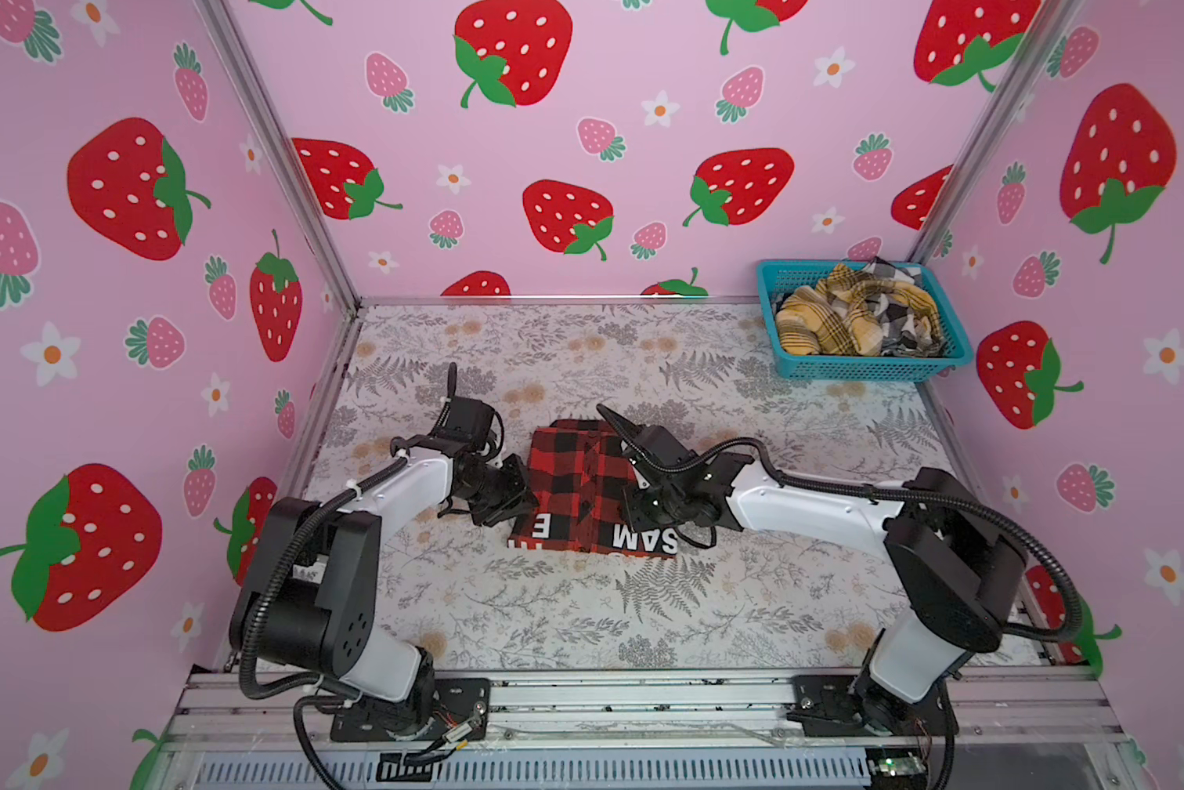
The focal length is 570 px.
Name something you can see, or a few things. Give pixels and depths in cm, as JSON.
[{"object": "teal plastic basket", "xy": [828, 321], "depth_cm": 105.8}, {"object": "yellow plaid shirt", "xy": [835, 317], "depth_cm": 105.9}, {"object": "aluminium base rail frame", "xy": [210, 730], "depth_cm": 74.4}]
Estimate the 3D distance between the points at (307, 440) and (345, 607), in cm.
71.6
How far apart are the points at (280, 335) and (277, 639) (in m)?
0.69
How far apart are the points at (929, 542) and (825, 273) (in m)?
0.81
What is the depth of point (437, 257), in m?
1.18
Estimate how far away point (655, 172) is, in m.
1.04
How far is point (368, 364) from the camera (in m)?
1.13
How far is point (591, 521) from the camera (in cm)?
86.8
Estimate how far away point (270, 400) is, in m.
0.99
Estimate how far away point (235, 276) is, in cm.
87.2
